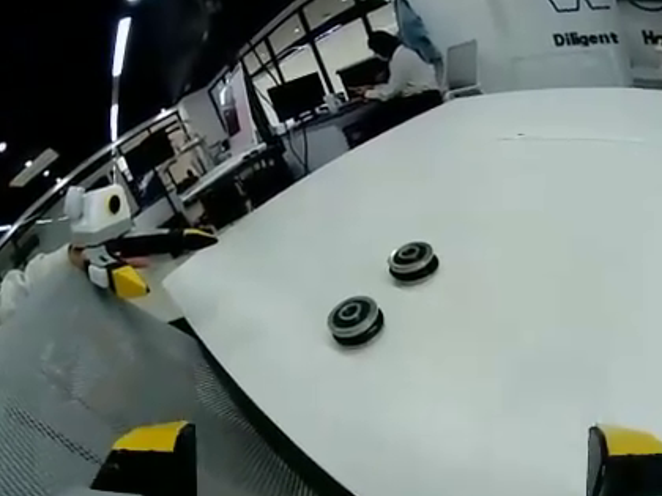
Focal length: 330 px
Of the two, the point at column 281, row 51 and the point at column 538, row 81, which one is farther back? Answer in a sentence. The point at column 281, row 51 is deeper.
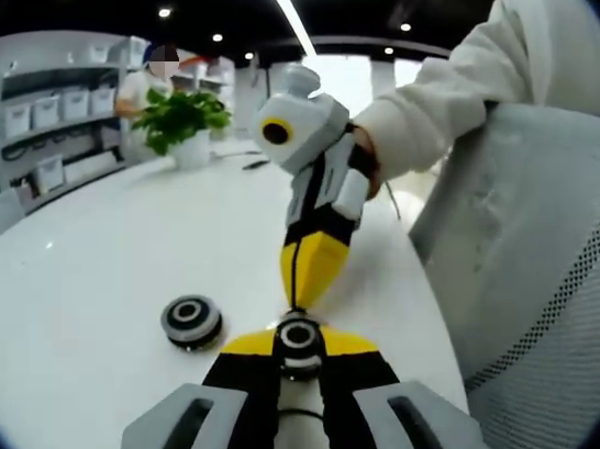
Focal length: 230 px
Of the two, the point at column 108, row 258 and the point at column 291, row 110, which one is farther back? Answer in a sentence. The point at column 108, row 258 is deeper.
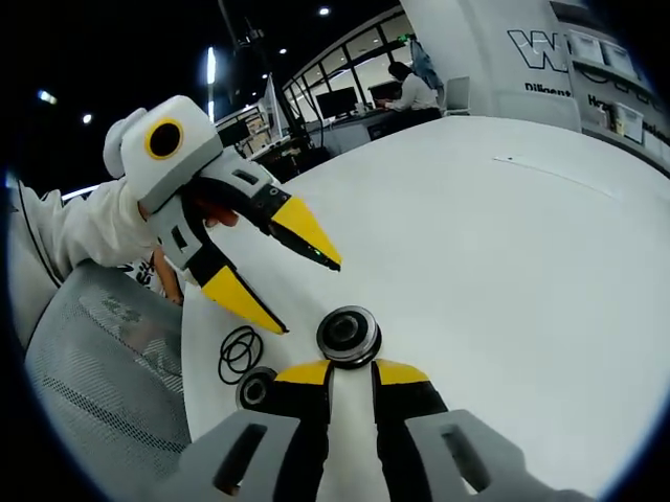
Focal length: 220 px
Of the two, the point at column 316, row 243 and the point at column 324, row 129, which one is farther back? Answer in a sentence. The point at column 324, row 129 is deeper.
